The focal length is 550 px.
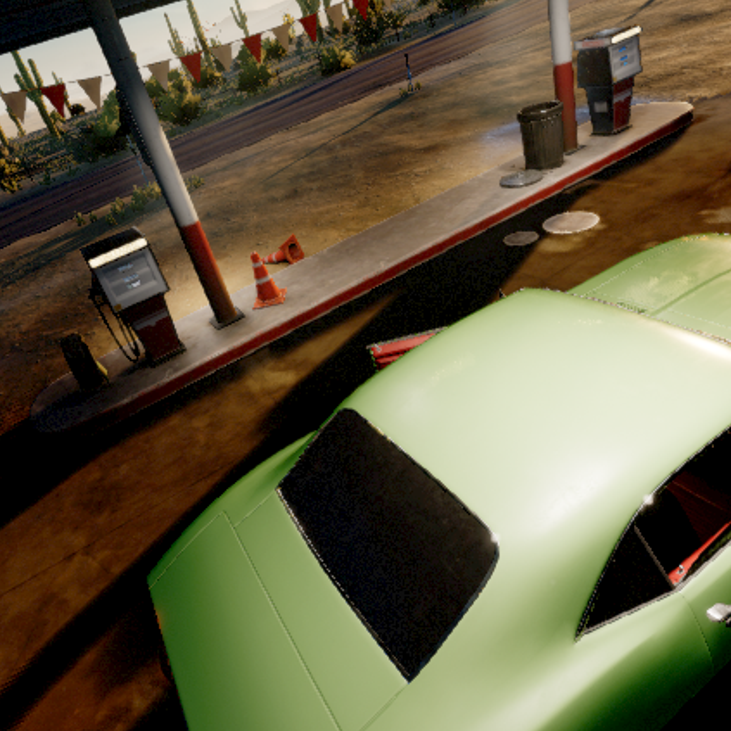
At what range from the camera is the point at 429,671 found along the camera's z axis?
2.11 metres

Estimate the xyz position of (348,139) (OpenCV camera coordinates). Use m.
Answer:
(-0.48, -5.95, 14.02)

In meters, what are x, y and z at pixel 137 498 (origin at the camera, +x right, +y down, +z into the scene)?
(-2.08, 1.19, 4.95)

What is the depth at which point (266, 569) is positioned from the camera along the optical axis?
2722mm

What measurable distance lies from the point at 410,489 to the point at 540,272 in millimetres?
4767

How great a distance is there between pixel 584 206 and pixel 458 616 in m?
6.95

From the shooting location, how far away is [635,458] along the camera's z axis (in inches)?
90.6

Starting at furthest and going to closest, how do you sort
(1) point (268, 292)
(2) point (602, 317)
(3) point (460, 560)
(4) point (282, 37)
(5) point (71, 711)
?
1. (4) point (282, 37)
2. (1) point (268, 292)
3. (5) point (71, 711)
4. (2) point (602, 317)
5. (3) point (460, 560)

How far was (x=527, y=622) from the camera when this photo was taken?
2.11 m

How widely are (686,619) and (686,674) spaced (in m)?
0.20

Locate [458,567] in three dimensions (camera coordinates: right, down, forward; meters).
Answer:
(0.34, 0.75, 2.22)

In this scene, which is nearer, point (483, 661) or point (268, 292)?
point (483, 661)

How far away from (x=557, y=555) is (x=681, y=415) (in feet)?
2.65

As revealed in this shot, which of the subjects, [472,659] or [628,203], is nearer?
[472,659]

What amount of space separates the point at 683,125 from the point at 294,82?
23.6 meters

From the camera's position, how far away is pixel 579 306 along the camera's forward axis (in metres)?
3.21

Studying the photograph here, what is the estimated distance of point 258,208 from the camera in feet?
37.1

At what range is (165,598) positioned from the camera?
2.90 metres

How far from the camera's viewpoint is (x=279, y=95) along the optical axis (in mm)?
25750

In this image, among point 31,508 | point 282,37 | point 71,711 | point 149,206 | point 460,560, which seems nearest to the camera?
point 460,560

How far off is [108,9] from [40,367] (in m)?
5.04

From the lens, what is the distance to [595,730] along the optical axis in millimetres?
2094

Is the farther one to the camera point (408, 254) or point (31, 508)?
point (408, 254)
